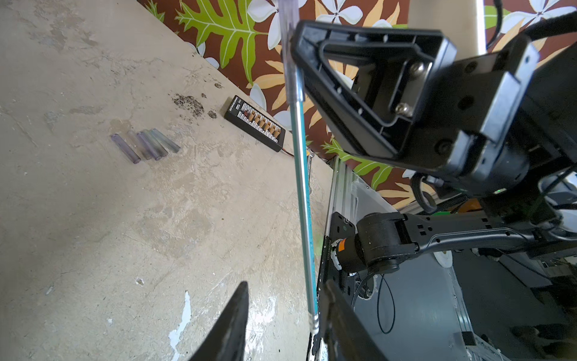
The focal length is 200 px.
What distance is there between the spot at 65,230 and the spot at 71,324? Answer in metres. 0.088
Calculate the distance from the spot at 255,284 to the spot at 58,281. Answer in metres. 0.214
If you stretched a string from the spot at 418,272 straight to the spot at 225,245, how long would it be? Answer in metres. 0.577
